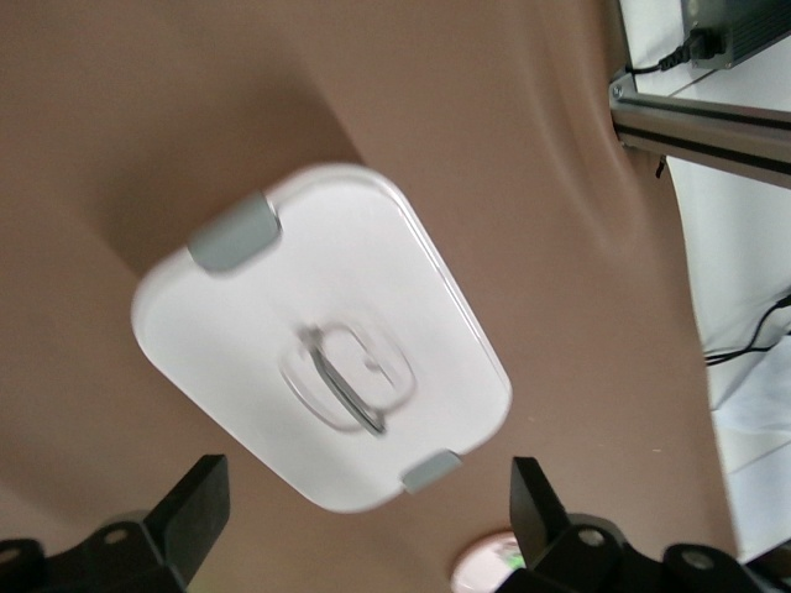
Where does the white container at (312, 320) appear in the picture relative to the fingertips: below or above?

Above.

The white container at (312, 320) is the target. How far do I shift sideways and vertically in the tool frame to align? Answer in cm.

Left: 6.1 centimetres, up: 2.7 centimetres.

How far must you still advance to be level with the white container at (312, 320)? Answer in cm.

Roughly 22.6 centimetres.

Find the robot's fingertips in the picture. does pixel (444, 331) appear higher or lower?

Higher.

